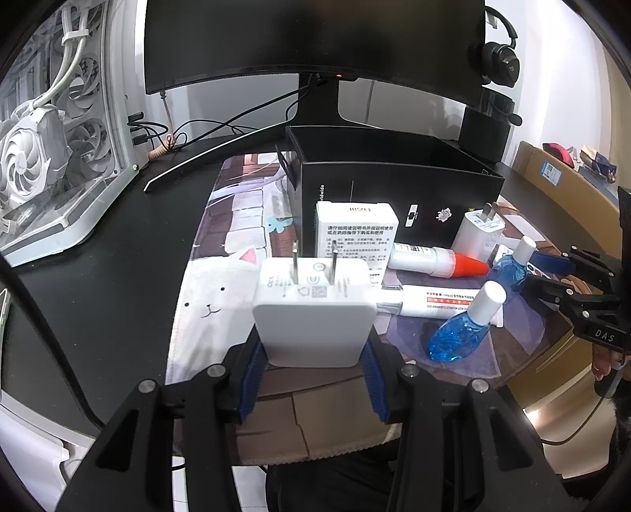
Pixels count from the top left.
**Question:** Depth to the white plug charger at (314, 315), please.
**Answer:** Around 8.4 cm.

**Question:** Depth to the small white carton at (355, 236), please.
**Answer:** Around 12.1 cm.

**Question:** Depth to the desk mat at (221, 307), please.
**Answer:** Around 14.1 cm.

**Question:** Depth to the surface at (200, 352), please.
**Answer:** Around 11.7 cm.

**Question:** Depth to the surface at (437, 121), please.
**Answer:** Around 58.7 cm.

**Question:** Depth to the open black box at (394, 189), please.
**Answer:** Around 14.5 cm.

